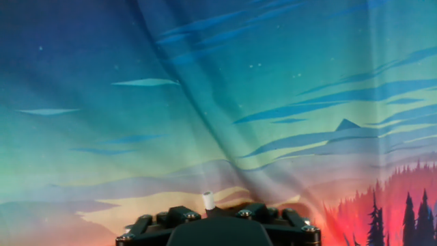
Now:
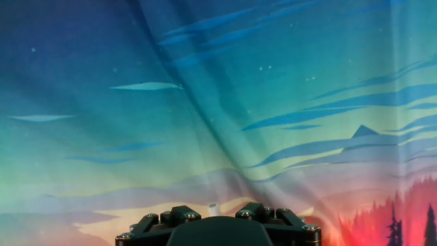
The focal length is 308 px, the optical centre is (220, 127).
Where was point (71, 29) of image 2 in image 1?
[75, 28]
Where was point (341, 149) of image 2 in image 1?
[326, 141]
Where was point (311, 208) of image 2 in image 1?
[298, 196]
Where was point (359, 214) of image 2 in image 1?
[343, 203]
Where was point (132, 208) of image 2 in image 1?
[132, 197]
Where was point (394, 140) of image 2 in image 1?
[374, 133]
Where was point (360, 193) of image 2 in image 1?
[343, 182]
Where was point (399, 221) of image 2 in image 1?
[380, 209]
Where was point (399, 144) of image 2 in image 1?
[379, 136]
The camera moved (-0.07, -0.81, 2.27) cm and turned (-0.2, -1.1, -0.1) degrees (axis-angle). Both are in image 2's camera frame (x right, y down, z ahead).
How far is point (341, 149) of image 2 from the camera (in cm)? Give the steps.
Match in image 1: (326, 141)
Lens distortion: small
Without the rotation = (326, 141) rotated by (0.2, 1.1, 0.1) degrees = (333, 140)
Parallax in y = 140 − 149 = -9 px, too small to triangulate
Depth ≈ 31.0 cm
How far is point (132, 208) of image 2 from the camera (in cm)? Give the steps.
Match in image 1: (132, 197)
Lens distortion: small
Without the rotation = (132, 197) rotated by (0.2, 1.1, 0.1) degrees = (138, 195)
Parallax in y = 195 − 208 = -13 px
Pixels from centre = 195 − 127 = 68 px
Depth = (focal length × move down − pixels from centre × move ahead) / parallax = (308 × (-0.81) − 68 × 2.27) / (-13) = (-249.48 − 154.36) / (-13) = -403.84 / (-13) = 31.1 cm
